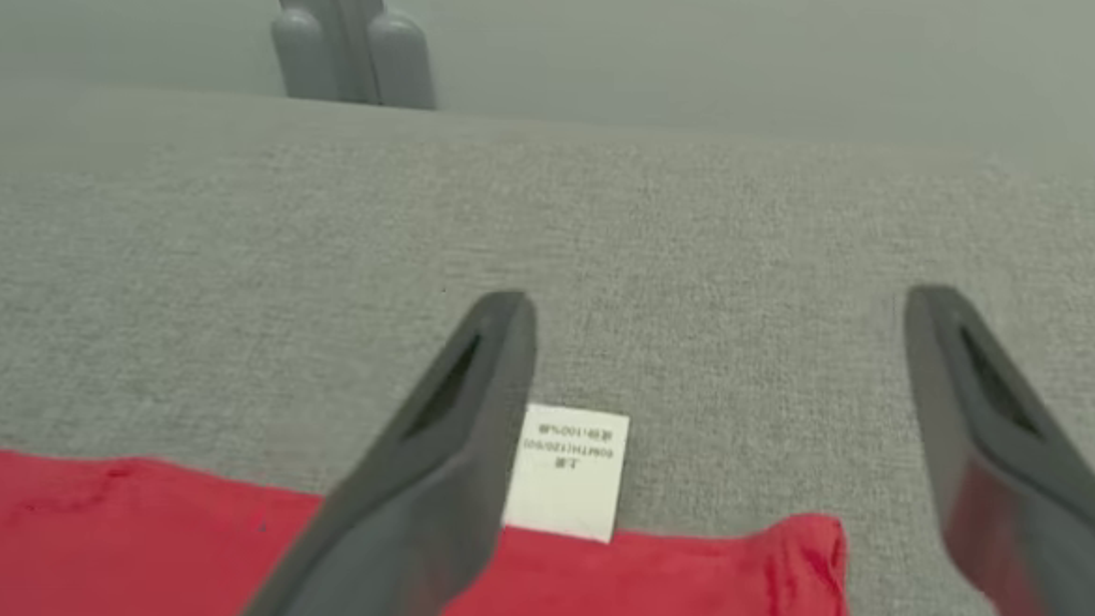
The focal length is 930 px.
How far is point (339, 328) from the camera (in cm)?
26.7
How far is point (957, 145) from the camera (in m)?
0.699
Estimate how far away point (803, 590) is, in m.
0.200
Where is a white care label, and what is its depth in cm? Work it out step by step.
Location: (573, 440)
Edge pixels: (556, 532), (577, 408)
Apparent span = √((577 − 556)² + (532 − 408)²) = 126 px
Physical span ≈ 3.0 cm
Depth = focal length × physical span / apparent span = 930 × 3.0 / 126 = 22.1 cm
